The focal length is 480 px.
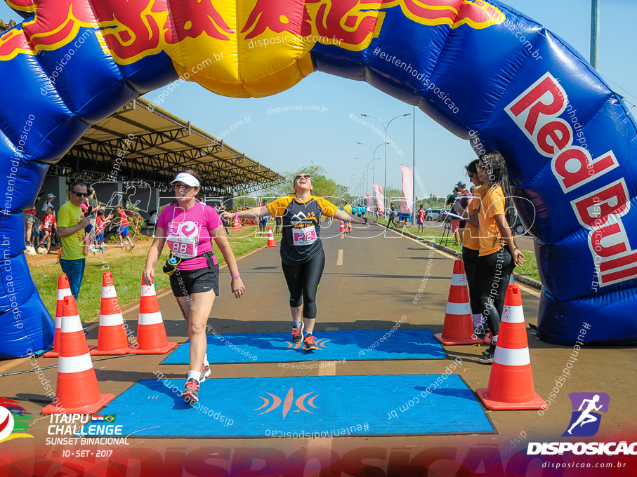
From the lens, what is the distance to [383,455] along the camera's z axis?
3023mm

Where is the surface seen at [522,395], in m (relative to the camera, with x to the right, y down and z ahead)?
(1.61, 1.25, 3.83)

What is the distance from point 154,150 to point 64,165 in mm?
4508

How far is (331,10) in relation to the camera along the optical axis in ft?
16.9

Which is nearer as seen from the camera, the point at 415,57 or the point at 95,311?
the point at 415,57

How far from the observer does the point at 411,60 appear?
16.9ft

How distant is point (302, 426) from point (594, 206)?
3.86 m

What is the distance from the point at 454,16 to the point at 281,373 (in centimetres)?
415

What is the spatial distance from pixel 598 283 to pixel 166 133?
1936 cm

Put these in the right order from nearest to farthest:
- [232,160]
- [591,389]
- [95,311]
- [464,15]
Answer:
[591,389] → [464,15] → [95,311] → [232,160]

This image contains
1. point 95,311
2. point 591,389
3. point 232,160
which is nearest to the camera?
point 591,389

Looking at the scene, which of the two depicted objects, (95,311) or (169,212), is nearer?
(169,212)

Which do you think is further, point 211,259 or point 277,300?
point 277,300

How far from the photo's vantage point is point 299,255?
5363mm

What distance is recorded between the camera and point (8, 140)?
5175mm

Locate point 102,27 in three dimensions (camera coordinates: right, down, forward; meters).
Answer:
(-2.47, -2.43, 5.37)

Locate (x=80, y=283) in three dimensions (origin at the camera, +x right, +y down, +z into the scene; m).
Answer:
(-3.08, 0.58, 6.04)

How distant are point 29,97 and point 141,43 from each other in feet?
4.54

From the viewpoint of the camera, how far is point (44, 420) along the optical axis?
368cm

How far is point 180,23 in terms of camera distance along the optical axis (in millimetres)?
5318

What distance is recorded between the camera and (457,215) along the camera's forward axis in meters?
5.22

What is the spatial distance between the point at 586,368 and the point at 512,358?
4.35ft

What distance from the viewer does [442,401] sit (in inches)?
153
